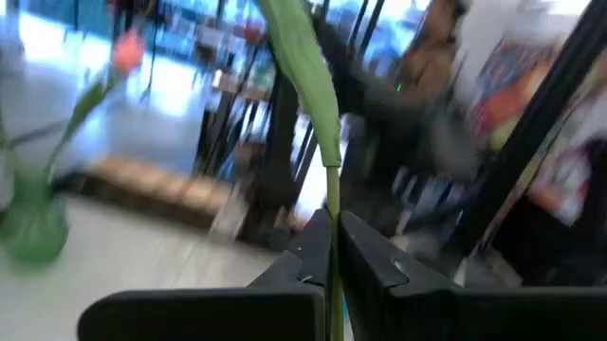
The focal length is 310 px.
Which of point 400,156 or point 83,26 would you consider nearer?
point 400,156

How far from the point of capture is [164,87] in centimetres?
414.1

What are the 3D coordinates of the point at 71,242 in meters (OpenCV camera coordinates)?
(-0.367, 0.107, 0.473)

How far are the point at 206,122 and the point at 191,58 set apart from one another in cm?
199.9

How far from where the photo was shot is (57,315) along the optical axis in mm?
374

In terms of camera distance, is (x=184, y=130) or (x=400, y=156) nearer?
(x=400, y=156)

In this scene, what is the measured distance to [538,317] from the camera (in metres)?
0.04

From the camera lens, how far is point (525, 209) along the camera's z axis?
7.483ft

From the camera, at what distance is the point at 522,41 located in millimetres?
2745

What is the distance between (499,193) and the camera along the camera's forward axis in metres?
0.50

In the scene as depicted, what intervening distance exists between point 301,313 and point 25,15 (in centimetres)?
583.7

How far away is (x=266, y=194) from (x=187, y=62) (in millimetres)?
4133

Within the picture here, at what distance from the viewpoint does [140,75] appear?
13.296ft

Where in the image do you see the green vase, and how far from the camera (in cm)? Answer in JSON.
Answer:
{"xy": [31, 225], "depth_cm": 38.9}

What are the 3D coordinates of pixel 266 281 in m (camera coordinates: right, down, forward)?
(-0.008, 0.021, 0.061)

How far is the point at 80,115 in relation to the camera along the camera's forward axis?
14.64 inches

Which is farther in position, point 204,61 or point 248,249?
point 204,61

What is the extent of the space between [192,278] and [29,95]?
131.81 inches
